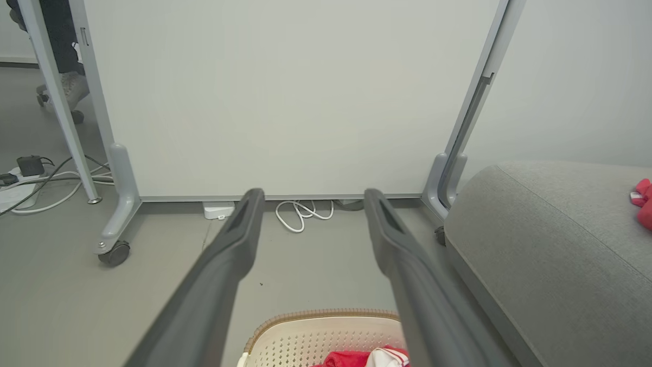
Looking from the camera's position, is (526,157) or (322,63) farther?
(526,157)

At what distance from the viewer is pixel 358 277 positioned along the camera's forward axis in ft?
2.31

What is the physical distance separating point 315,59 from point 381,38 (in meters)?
0.17

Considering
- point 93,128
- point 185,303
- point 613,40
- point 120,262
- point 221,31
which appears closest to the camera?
point 185,303

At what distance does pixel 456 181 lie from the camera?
947 mm

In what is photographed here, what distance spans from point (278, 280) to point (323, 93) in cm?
49.5

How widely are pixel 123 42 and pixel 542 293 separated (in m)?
0.96

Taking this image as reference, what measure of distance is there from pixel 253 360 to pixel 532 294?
0.48 metres

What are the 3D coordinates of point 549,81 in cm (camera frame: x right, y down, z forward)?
(69.9, -32.0, 80.0)

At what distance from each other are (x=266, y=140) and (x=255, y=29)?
0.903 feet

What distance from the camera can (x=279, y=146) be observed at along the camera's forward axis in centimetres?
75.5

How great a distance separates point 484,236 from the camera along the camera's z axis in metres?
0.58

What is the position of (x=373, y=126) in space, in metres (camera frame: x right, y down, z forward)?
(0.140, -0.169, 0.777)

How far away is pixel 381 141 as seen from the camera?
0.81 meters

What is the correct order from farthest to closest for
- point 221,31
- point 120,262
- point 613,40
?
point 613,40 > point 120,262 > point 221,31

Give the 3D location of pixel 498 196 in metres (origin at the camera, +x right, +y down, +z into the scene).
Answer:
(0.367, 0.028, 0.561)

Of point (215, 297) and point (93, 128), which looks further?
point (93, 128)

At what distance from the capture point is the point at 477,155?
91.5cm

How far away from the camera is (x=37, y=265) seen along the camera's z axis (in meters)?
0.60

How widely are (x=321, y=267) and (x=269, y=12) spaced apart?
25.03 inches

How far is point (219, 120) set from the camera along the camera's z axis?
0.68 meters

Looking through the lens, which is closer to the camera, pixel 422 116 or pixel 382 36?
pixel 382 36

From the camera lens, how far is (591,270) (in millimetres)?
382
